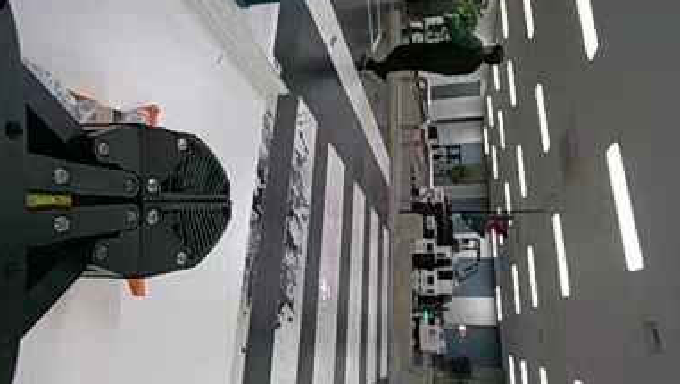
I'd like the distance from the camera to the point at x=573, y=125.
[a] 5.2 meters [b] 9.4 meters [c] 17.0 meters [d] 30.9 meters
a
Please report the distance between the lens and the point at x=323, y=254.
[a] 5.1 meters [b] 3.3 meters
b
In this image, is the point at x=586, y=24 over 2 meters away from the camera?
[a] No [b] Yes
b
For this image, is the camera closer to the point at x=559, y=90 or not, when compared with the point at x=222, y=61?
[a] Yes [b] No
b
Given the point at x=241, y=309 and the point at x=277, y=193, return the one closer to the camera.
[a] the point at x=277, y=193 [b] the point at x=241, y=309
b
Please compute the straight-line distance between the point at x=277, y=193 and the point at x=323, y=254.
[a] 0.1 meters [b] 0.5 meters [c] 0.3 meters [d] 1.0 meters
d
